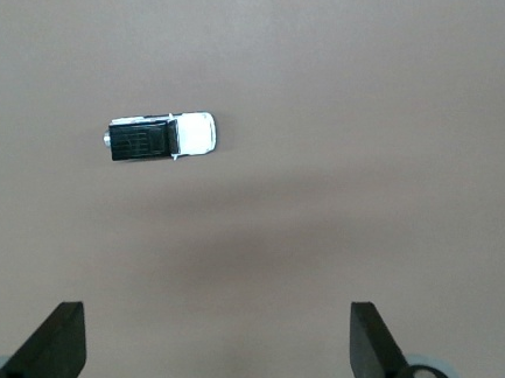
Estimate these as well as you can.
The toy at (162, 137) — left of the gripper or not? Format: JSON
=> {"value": true}
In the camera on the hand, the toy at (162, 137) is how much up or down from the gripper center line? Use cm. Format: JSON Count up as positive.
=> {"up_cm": 3.3}
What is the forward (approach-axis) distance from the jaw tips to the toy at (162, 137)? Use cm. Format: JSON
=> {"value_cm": 37.7}
